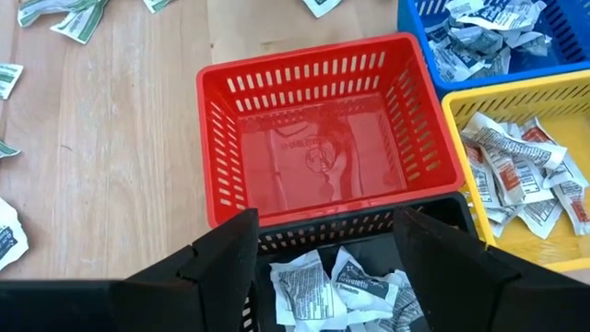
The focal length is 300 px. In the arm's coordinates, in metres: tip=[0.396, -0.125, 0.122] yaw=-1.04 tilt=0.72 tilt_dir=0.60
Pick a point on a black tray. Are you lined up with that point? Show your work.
Black tray: pixel (322, 242)
Where the gripper would land, going straight down: (319, 249)
Gap right in the image ≈ 0.002 m
Gap up in the image ≈ 0.006 m
Image right, in the arm's axes = (cos(yaw), sin(yaw)) = (cos(-1.04), sin(-1.04)) = (0.506, -0.862)
Image up, in the arm's axes = (-sin(yaw), cos(yaw)) = (0.862, 0.506)
Move = gap right · image right + gap up · image up = 0.002 · (0.506, -0.862) + 0.006 · (0.862, 0.506) = (0.006, 0.001) m
Goal = tip + move = (0.396, -0.125) + (0.006, 0.001) = (0.402, -0.124) m
Length of the move = √(0.006² + 0.001²) = 0.006 m
Lined up (within 0.02 m)? 0.006 < 0.02, so yes
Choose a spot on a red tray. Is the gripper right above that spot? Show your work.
Red tray: pixel (322, 158)
Where the gripper would land, going straight down: (319, 249)
Gap right in the image ≈ 0.003 m
Gap up in the image ≈ 0.071 m
Image right, in the arm's axes = (cos(yaw), sin(yaw)) = (cos(-1.04), sin(-1.04)) = (0.506, -0.862)
Image up, in the arm's axes = (-sin(yaw), cos(yaw)) = (0.862, 0.506)
Move = gap right · image right + gap up · image up = 0.003 · (0.506, -0.862) + 0.071 · (0.862, 0.506) = (0.063, 0.033) m
Goal = tip + move = (0.396, -0.125) + (0.063, 0.033) = (0.459, -0.092) m
Length of the move = √(0.063² + 0.033²) = 0.071 m
Lined up (within 0.02 m)? 0.071 ≥ 0.02, so no
